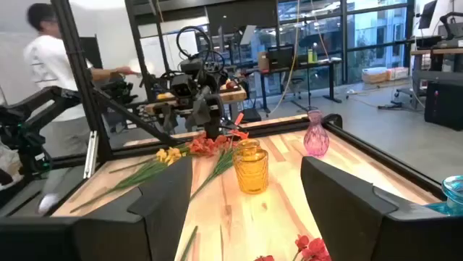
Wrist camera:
Operator: You're looking through the wrist camera. How would you move to aim straight at the blue vase at x=452, y=206, in mm?
Robot: 192mm to the right; 85mm down
Operator: my fingertips and the yellow vase at x=249, y=156: how far apart, in mm?
Robot: roughly 342mm
Operator: What's the distance from my viewpoint to the blue vase at x=452, y=206, in mm?
Robot: roughly 211mm
